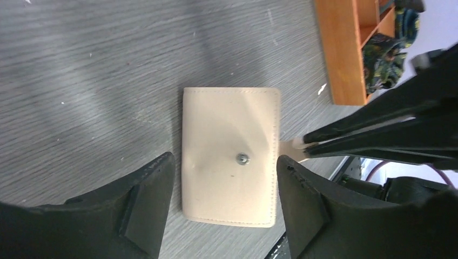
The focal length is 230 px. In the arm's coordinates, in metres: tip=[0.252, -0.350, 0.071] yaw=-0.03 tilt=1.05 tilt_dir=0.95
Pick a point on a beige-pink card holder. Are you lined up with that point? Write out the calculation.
Beige-pink card holder: pixel (233, 145)
Going straight down, the gripper lands at: (188, 151)
Error right in the image ≈ 0.020 m
Error up in the image ≈ 0.006 m
Image right, in the arm's axes = (cos(yaw), sin(yaw)) = (cos(-0.03), sin(-0.03)) = (1.000, -0.030)
Image up, in the arm's axes = (-sin(yaw), cos(yaw)) = (0.030, 1.000)
Move = error right × image right + error up × image up = 0.020 × (1.000, -0.030) + 0.006 × (0.030, 1.000) = (0.020, 0.005) m
New position = tip + move = (0.252, -0.350) + (0.020, 0.005) = (0.272, -0.345) m
Length of the move = √(0.020² + 0.005²) = 0.021 m
Lined up (within 0.02 m)? 0.021 ≥ 0.02, so no
